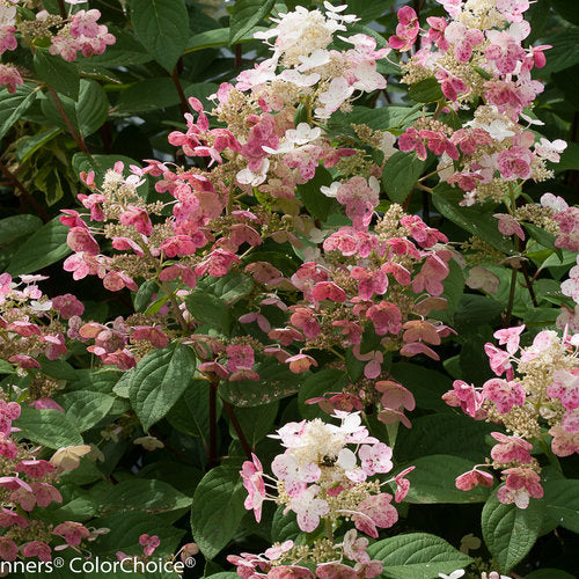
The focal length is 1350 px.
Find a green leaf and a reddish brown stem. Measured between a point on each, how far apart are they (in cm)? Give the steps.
Green leaf: at (217, 508), depth: about 77.6 cm
Reddish brown stem: at (213, 423), depth: about 82.1 cm
Difference across the image: about 4.5 cm
Depth difference = 82.1 - 77.6 = 4.5 cm
Total distance = sqrt(difference across the image^2 + depth difference^2) = sqrt(4.5^2 + 4.5^2) = 6.4 cm
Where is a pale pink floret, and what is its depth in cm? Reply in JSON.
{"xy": [254, 485], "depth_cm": 65.6}
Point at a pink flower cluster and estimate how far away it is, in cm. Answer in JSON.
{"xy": [82, 37], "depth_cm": 88.0}
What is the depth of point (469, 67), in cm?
74.4
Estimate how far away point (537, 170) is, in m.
0.795
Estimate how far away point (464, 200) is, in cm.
79.3
